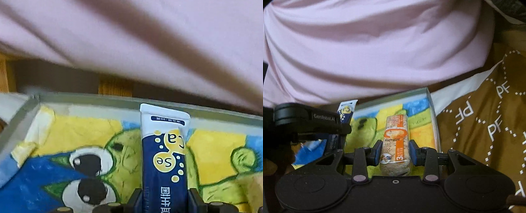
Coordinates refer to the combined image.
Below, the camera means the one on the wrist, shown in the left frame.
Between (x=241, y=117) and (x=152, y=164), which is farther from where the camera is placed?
(x=241, y=117)

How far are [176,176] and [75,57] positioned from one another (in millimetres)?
182

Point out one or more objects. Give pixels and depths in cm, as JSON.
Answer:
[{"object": "dark blue sachet stick", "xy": [164, 168], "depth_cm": 14.8}]

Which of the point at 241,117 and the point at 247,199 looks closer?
the point at 247,199

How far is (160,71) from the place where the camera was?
0.257 metres

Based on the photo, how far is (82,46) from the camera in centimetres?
25.2

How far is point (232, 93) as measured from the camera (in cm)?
25.1

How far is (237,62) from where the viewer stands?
0.227 m

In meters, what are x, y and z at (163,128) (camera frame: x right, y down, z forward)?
(0.024, 0.017, 0.173)

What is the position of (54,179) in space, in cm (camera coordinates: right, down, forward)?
(-8.2, 7.3, 22.7)

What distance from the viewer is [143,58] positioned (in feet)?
0.827

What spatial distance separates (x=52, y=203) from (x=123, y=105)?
0.459 ft

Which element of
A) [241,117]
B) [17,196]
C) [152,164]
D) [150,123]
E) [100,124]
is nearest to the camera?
[152,164]

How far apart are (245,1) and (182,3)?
0.088 meters

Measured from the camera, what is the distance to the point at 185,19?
0.717 feet

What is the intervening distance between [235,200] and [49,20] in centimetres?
27.8

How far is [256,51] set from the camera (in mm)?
234

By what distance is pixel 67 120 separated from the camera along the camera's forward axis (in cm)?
29.4
